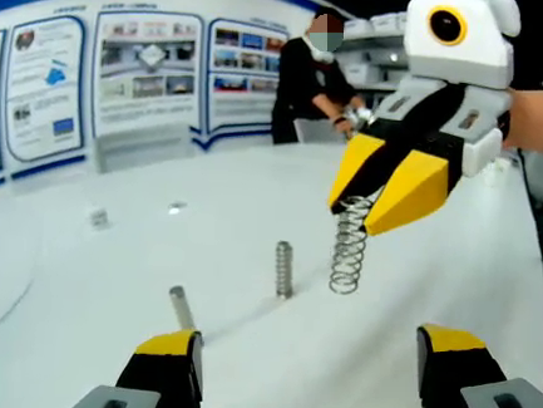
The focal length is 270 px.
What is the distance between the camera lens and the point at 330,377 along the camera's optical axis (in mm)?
158

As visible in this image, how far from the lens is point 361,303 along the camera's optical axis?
0.767 ft

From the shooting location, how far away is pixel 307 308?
23.3 cm

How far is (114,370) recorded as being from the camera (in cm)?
15.4

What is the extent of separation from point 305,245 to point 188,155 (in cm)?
90.2

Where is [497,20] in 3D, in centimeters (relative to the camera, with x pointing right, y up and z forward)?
(13.1, 11.5, 8.7)

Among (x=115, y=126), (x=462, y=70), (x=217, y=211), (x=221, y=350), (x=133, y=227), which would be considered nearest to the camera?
(x=462, y=70)

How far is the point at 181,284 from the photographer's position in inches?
10.66

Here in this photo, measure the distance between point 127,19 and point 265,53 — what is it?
1423 mm

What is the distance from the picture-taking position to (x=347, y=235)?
0.387 ft

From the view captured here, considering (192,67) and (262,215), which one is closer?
(262,215)

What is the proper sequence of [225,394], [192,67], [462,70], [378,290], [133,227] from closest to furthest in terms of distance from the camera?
1. [462,70]
2. [225,394]
3. [378,290]
4. [133,227]
5. [192,67]

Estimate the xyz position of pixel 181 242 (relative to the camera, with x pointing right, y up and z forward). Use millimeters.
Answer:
(-130, -54, 362)

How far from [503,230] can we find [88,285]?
0.650 m

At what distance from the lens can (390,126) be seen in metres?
0.136

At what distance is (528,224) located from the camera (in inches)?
14.20

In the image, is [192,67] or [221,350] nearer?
[221,350]

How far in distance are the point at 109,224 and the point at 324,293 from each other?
395mm

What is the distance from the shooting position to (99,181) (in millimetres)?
749

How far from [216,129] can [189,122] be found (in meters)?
0.274

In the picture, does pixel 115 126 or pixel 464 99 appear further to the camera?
pixel 115 126

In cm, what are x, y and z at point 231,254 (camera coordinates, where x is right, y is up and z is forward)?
(-5.2, -6.3, 33.3)

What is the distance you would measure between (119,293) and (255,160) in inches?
30.53
